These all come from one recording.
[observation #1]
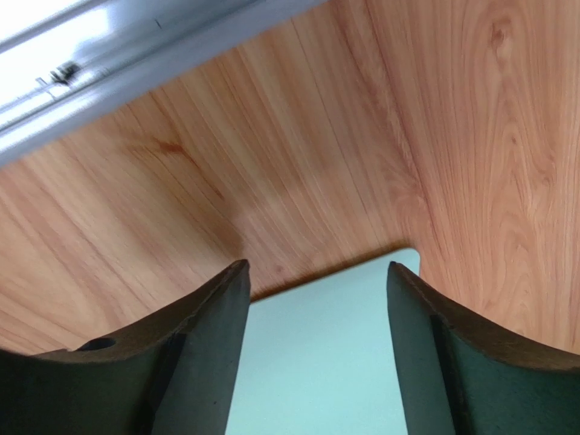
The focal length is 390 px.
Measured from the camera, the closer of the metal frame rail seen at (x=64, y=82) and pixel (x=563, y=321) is the metal frame rail seen at (x=64, y=82).
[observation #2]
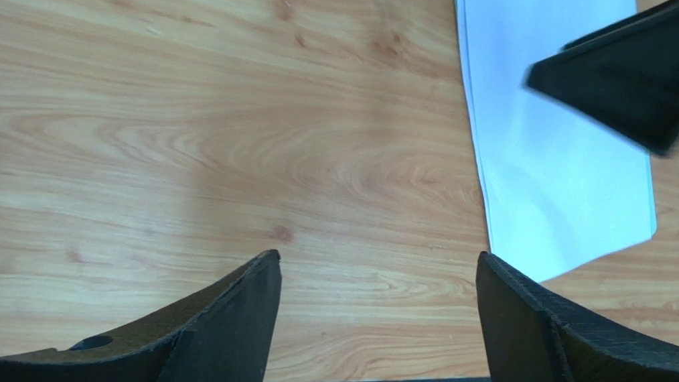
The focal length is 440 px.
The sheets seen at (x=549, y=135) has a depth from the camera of 397 millimetres.
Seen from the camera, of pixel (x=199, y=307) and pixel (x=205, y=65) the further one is pixel (x=205, y=65).
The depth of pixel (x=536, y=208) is 397 millimetres.
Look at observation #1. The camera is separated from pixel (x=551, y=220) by 211 millimetres.
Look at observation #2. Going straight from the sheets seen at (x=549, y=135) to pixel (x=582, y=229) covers 104 millimetres.
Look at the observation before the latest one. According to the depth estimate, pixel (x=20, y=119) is 110 millimetres from the camera.
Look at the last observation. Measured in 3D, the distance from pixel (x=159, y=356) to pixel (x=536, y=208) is 392 millimetres.
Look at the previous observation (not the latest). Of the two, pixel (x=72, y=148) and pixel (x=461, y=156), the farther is pixel (x=461, y=156).
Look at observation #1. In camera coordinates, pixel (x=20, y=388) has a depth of 41 millimetres.
